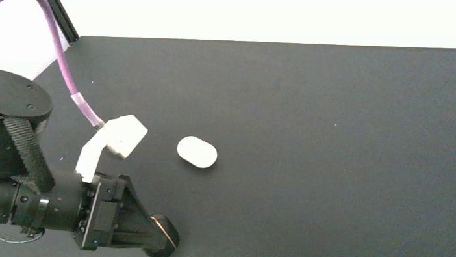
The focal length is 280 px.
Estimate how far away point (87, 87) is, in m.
0.64
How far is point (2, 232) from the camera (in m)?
0.43
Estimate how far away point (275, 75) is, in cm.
52.6
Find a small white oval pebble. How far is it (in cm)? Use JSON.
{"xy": [196, 151], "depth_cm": 42.2}
